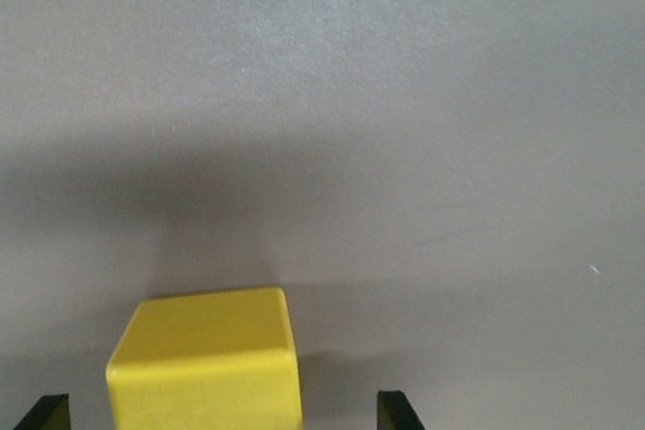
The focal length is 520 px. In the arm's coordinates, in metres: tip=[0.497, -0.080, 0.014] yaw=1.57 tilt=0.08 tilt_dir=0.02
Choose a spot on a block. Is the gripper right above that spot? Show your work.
Block: pixel (208, 421)
Where the gripper would land: (224, 402)
Offset right in the picture ≈ -0.003 m
Offset up in the picture ≈ 0.012 m (as if seen from straight overhead; perspective puts the point's pixel below the landing spot)
Picture right, in the arm's axes = (cos(yaw), sin(yaw)) = (cos(1.57), sin(1.57)) = (0.001, 1.000)
Picture up, in the arm's axes = (-sin(yaw), cos(yaw)) = (-1.000, 0.001)
Move = offset right × picture right + offset up × picture up = -0.003 × (0.001, 1.000) + 0.012 × (-1.000, 0.001) = (-0.012, -0.003) m
Goal = tip + move = (0.497, -0.080) + (-0.012, -0.003) = (0.485, -0.083) m
Length of the move = √((-0.012)² + (-0.003)²) = 0.012 m
Lined up (within 0.02 m)? 0.012 < 0.02, so yes
